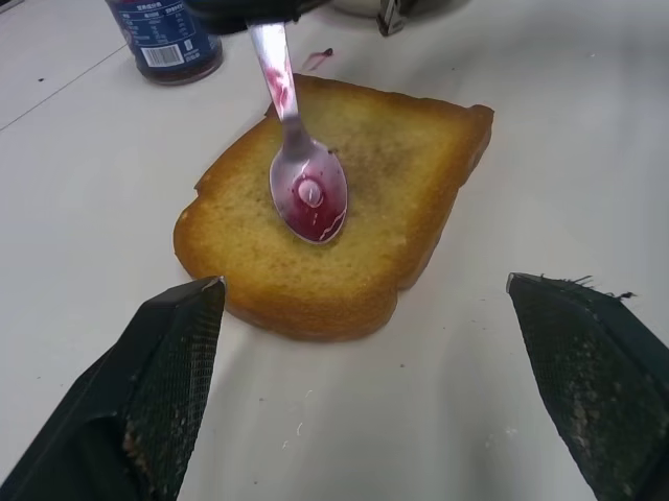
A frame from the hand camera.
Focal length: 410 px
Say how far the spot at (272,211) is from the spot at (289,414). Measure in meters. 0.076
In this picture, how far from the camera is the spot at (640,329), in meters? 0.065
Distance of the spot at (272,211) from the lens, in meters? 0.165
